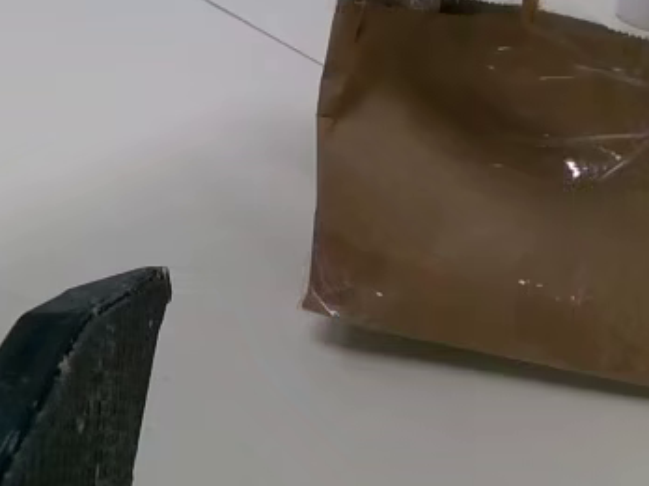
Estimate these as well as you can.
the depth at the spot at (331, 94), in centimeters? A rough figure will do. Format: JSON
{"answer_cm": 27}
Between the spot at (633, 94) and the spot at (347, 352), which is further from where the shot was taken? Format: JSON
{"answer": "spot at (347, 352)"}
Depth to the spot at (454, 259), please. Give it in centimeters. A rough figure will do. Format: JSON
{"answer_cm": 27}
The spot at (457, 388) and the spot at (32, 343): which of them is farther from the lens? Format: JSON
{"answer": "spot at (457, 388)"}
